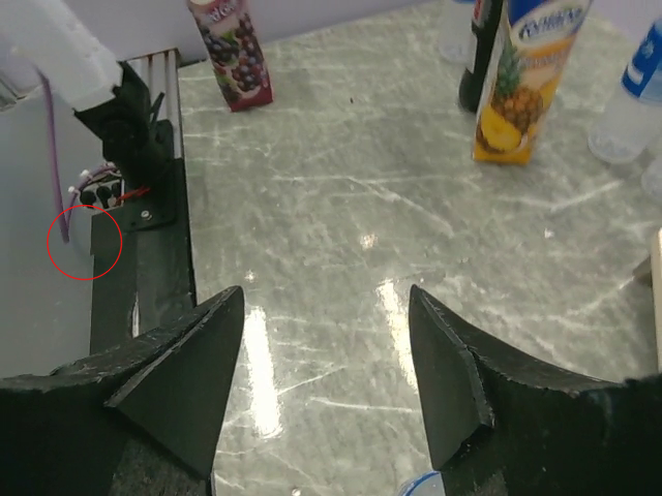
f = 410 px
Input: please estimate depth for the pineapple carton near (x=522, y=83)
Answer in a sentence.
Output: Looking through the camera, the pineapple carton near (x=522, y=83) is about 16.5 in away.
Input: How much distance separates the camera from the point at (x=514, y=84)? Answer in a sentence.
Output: From where the picture was taken, the point at (x=514, y=84) is about 16.6 in away.
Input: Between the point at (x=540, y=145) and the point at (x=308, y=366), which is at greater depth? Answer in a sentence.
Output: Of the point at (x=540, y=145) and the point at (x=308, y=366), the one farther from the camera is the point at (x=540, y=145).
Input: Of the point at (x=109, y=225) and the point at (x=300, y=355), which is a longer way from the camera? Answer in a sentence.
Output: Comparing the point at (x=300, y=355) and the point at (x=109, y=225), the more distant object is the point at (x=109, y=225).
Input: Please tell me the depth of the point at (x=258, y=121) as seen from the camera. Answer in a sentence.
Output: From the viewpoint of this photo, the point at (x=258, y=121) is 24.3 in away.
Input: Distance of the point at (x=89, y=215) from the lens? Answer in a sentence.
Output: The range from the camera to the point at (x=89, y=215) is 21.8 in.
